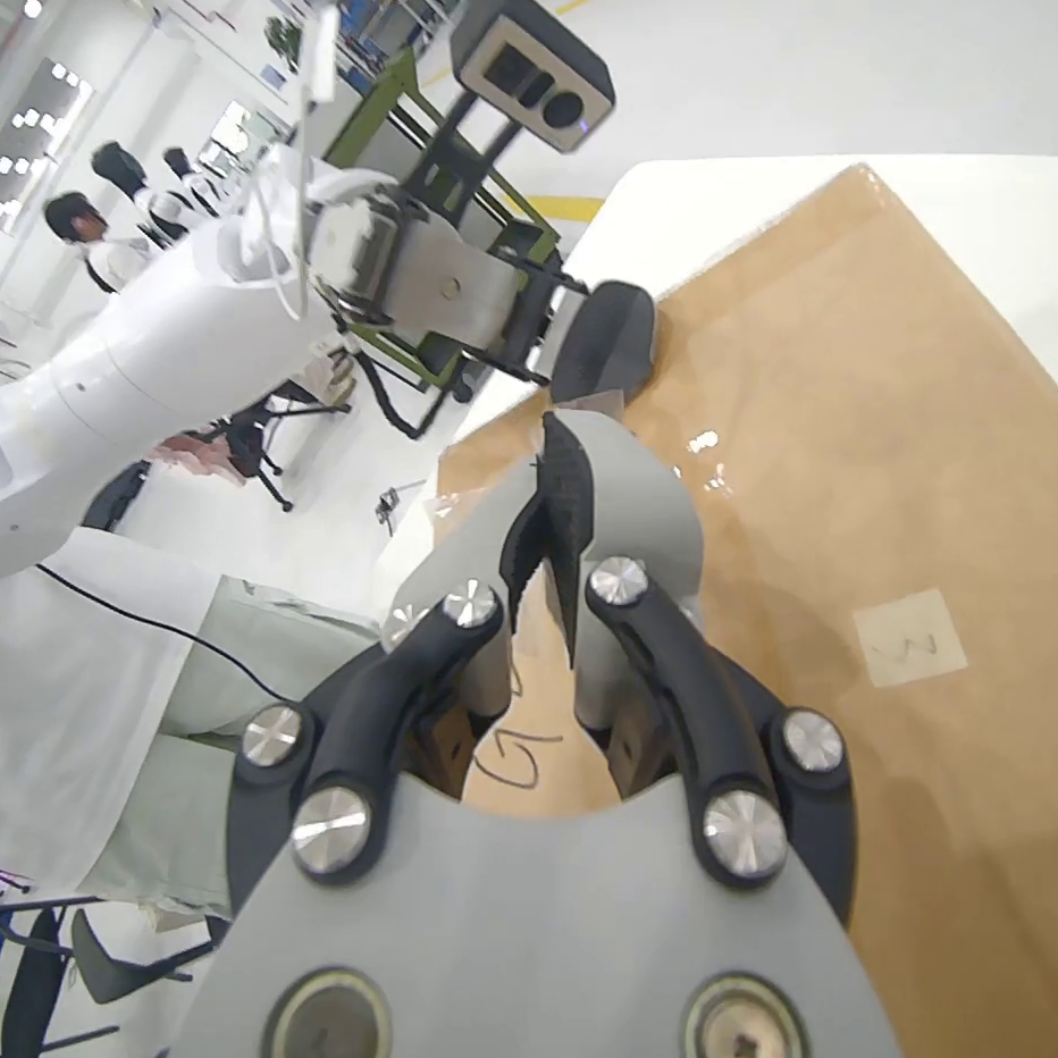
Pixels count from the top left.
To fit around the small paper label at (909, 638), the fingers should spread 2.0 cm.
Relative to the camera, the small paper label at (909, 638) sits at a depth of 12.0 cm.
